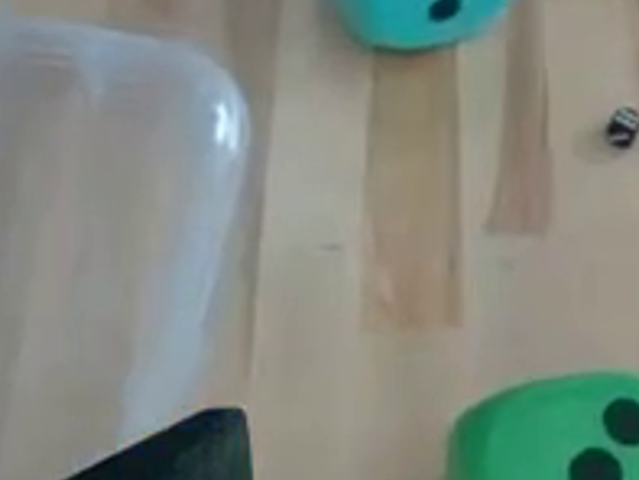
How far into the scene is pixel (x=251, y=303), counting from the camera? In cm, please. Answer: around 45.4 centimetres
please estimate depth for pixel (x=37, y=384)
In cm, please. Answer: around 43.7 centimetres
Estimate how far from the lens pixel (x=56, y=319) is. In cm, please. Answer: around 45.3 centimetres
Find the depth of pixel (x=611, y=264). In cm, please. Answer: around 46.1 centimetres
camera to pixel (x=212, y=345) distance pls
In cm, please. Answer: around 44.4 centimetres
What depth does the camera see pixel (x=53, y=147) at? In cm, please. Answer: around 49.7 centimetres
